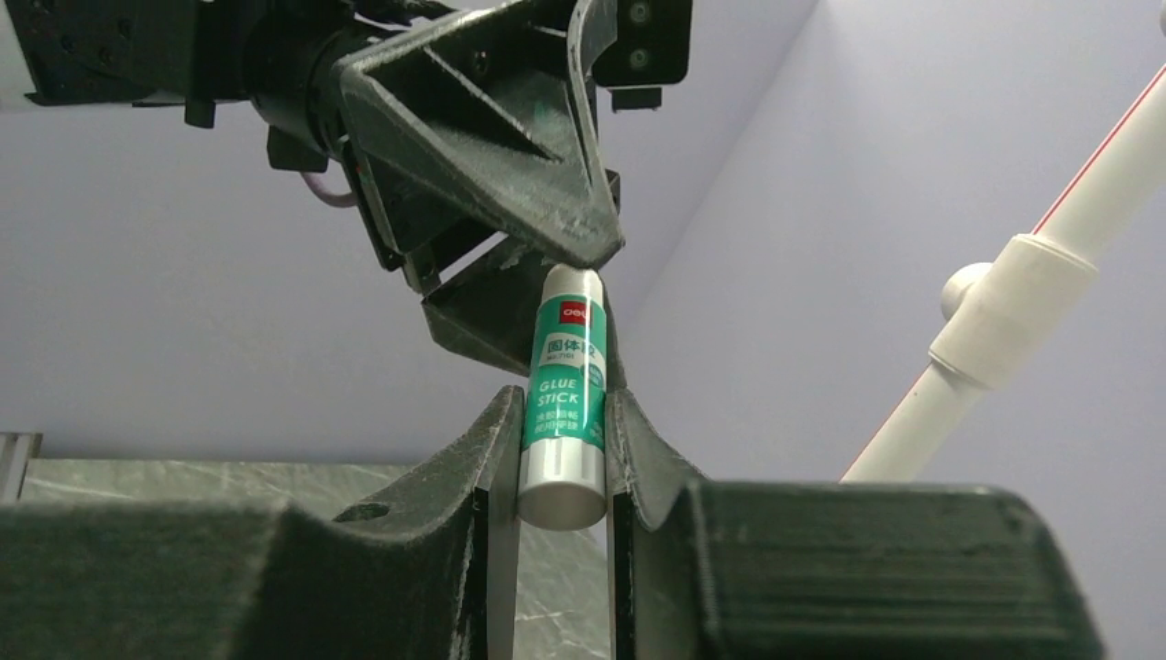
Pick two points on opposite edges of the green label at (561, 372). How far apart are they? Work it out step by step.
Physical span ≈ 1.8 cm
Opposite edges: (530, 371), (605, 374)
Span in the image = √((605 − 530)² + (374 − 371)²) = 75 px
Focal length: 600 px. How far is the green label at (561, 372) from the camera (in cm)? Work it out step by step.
Depth = focal length × physical span / span in the image = 600 × 1.8 / 75 = 14.4 cm
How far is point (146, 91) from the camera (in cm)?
22.3
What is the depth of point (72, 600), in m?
0.03
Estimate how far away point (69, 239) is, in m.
0.56
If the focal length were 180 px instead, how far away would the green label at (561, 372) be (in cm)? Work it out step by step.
Depth = focal length × physical span / span in the image = 180 × 1.8 / 75 = 4.3 cm
